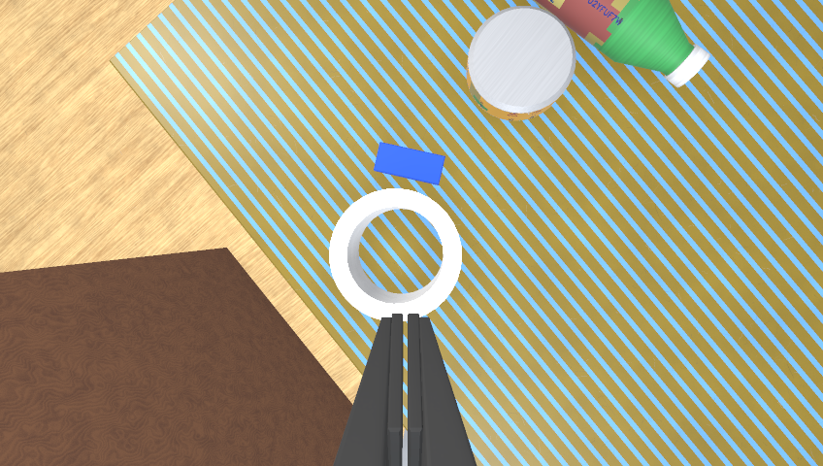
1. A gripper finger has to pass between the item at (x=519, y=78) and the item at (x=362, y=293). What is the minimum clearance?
90 millimeters.
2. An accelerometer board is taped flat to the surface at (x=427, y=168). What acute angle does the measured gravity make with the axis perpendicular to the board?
0 deg.
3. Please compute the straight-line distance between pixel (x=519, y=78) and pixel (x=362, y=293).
210 millimeters.
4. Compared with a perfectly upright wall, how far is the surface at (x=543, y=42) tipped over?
90 deg.
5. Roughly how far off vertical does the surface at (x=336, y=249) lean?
90 deg.
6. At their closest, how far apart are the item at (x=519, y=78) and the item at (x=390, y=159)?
52 millimeters.
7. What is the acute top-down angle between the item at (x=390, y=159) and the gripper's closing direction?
13 deg.
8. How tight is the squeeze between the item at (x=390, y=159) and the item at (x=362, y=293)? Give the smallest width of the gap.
12 millimeters.
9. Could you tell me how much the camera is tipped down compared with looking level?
86 deg.
